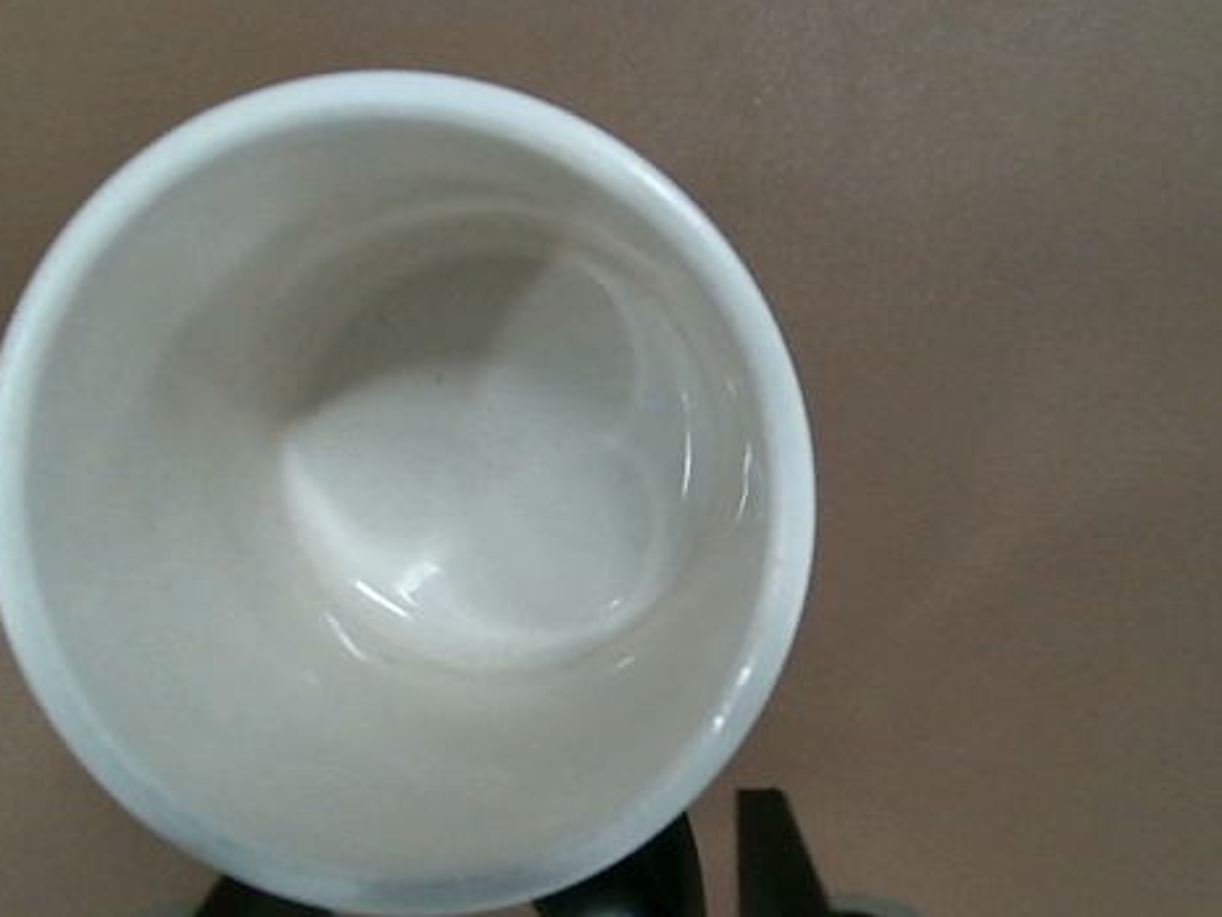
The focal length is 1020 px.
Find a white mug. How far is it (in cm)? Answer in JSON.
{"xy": [396, 472], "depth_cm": 18.5}
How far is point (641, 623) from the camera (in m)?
0.18
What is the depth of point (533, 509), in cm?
18.7
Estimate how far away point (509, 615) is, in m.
0.19
